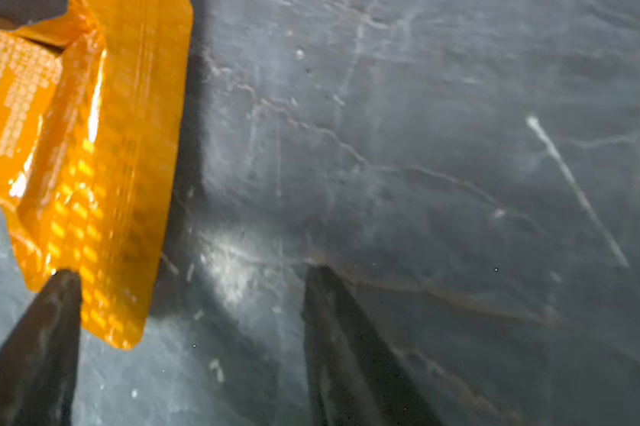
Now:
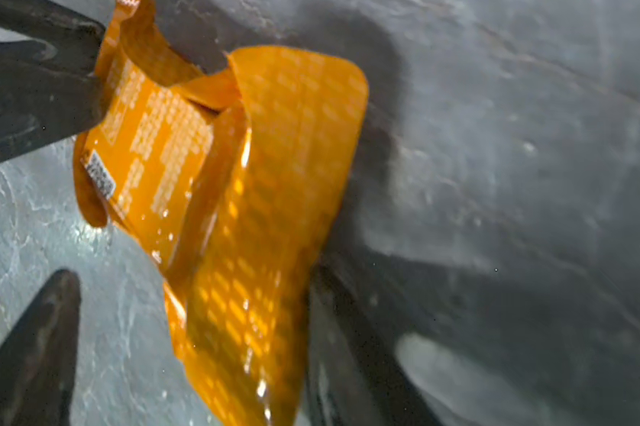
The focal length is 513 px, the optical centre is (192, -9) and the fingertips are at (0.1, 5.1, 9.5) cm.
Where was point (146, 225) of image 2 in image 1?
out of view
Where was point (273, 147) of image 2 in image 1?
[125, 62]
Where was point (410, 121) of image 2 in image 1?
[219, 46]
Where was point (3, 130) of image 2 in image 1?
out of view
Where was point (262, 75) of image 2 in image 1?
[110, 5]
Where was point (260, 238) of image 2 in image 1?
[117, 142]
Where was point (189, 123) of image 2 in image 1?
[36, 62]
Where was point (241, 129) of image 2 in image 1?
[86, 59]
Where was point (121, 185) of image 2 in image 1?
out of view
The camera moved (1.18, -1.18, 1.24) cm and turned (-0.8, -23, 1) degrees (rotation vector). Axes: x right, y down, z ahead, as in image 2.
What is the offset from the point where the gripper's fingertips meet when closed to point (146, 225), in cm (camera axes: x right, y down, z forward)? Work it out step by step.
Same point in image 1: out of view, so can't triangulate
Depth ≈ 10.5 cm
Right of the camera ≈ -0.9 cm
Down from the camera ≈ 4.5 cm
Offset = (right, down, depth) - fingertips = (-0.9, 4.5, 10.5) - (0.1, 5.1, 9.5) = (-1.0, -0.6, 1.0) cm
Between the fingers? maybe
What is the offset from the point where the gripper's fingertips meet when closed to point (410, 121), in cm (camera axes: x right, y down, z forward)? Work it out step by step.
Same point in image 1: (219, 46)
Lens distortion: small
Corrected for the turn = (219, 46) rotated by (0.8, 23, -1) degrees = (443, 42)
Parallax in y = 42 - 121 = -79 px
Pixels from centre = 42 - (-9) = 51 px
Depth = (focal length * move down - pixels from centre * move ahead) / parallax = (513 * (-1.18) - 51 * 1.24) / (-79) = (-605.34 - 63.24) / (-79) = -668.58 / (-79) = 8.5 cm
Right of the camera = (x - centre x) * depth / focal length = (410 - 192) * 8.5 / 513 = 3.6 cm
Down from the camera = (y - centre y) * depth / focal length = (121 - (-9)) * 8.5 / 513 = 2.2 cm
Offset = (right, down, depth) - fingertips = (3.6, 2.2, 8.5) - (0.1, 5.1, 9.5) = (3.5, -2.9, -1.0) cm
Between the fingers? no
